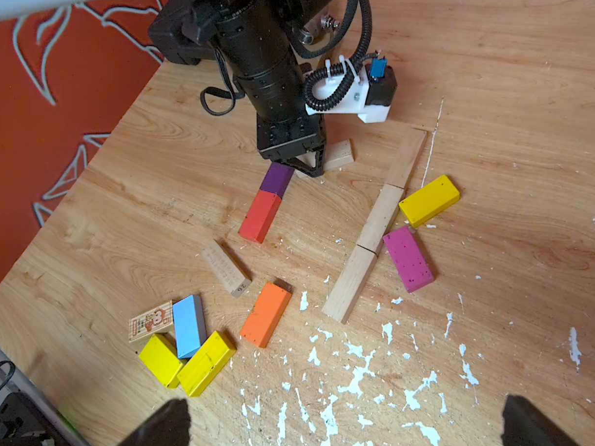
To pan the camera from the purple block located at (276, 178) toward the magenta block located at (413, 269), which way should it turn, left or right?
Right.
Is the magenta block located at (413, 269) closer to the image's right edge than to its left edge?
Yes.
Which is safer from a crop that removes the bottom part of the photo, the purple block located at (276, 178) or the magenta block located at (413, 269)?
The purple block.
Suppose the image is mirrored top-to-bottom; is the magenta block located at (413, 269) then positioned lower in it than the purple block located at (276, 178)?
No.
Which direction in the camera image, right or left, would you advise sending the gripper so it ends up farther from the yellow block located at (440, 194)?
Left.
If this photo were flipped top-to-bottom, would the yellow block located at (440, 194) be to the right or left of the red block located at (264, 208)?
Right.
